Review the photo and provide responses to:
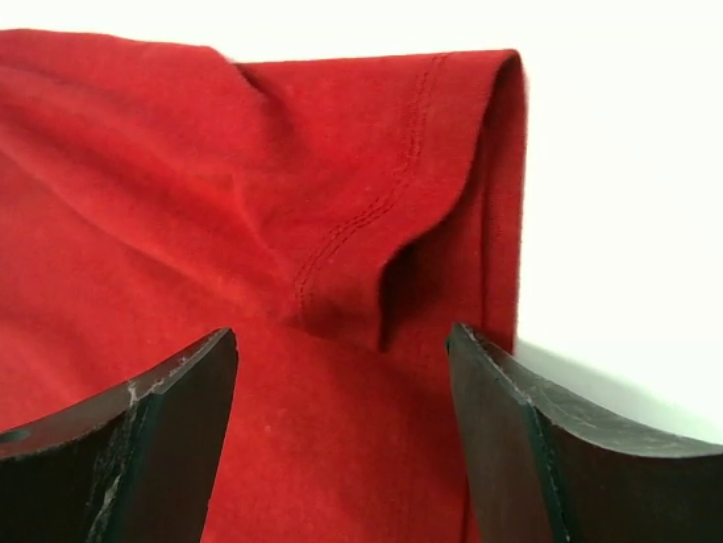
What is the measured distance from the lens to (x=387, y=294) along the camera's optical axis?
15.9 cm

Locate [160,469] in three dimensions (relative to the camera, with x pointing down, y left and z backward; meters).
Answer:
(0.035, 0.036, -0.092)

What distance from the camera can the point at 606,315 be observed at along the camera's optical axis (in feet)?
0.43

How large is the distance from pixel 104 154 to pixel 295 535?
178 mm

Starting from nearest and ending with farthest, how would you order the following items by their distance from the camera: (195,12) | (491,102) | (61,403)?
1. (491,102)
2. (195,12)
3. (61,403)

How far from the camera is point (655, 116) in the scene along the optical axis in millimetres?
126

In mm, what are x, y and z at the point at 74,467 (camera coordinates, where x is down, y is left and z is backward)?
(25, 36, -65)

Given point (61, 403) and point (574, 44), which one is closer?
point (574, 44)

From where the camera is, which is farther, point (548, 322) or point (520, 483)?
point (548, 322)

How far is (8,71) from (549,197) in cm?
28.2

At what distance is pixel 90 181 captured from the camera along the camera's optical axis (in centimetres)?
22.8

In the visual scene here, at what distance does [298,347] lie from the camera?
0.590 feet

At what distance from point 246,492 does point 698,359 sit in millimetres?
153

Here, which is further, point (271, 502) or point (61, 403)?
point (61, 403)

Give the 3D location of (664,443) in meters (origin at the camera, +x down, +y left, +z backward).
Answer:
(0.022, -0.039, -0.066)

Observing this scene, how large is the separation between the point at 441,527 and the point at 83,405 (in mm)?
108

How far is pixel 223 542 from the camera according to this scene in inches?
7.76

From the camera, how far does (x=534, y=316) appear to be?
141 mm

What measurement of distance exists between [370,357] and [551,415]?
0.286ft

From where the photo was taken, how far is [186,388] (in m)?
0.11

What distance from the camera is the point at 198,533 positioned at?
0.11 m

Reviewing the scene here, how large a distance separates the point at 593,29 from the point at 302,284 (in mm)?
107

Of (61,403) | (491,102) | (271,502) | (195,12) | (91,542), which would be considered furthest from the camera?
(61,403)
